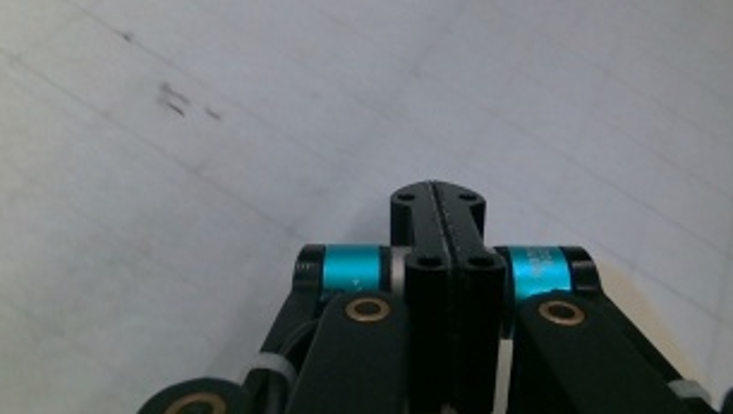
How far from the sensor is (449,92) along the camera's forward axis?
0.138 metres

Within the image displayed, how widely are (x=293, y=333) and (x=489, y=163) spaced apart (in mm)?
77

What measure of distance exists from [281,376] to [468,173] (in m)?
0.078

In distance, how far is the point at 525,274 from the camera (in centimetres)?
7.5

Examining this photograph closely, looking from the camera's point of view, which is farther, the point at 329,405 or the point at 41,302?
the point at 41,302

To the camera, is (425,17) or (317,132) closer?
(317,132)

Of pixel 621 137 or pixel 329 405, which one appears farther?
pixel 621 137

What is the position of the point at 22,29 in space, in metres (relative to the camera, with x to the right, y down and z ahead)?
(-0.077, -0.040, 0.119)

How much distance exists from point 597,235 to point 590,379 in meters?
0.080

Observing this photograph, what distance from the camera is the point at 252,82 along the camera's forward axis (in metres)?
0.125

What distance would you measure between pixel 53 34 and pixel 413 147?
0.284 ft

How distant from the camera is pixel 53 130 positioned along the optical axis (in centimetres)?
10.9

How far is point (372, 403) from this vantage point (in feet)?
0.172

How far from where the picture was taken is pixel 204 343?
0.316 ft

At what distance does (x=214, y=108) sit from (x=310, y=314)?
65 mm

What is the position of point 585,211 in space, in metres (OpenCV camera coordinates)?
(0.055, 0.001, 0.129)

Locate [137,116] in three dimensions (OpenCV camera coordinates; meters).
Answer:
(-0.050, -0.020, 0.115)

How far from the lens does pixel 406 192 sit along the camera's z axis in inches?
3.82

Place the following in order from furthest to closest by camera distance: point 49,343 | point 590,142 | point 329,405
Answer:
point 590,142 → point 49,343 → point 329,405

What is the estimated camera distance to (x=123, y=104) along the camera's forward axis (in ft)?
0.378

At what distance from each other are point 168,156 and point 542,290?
0.264 feet

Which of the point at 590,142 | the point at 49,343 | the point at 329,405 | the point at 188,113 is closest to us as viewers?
the point at 329,405

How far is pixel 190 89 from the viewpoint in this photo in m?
0.121
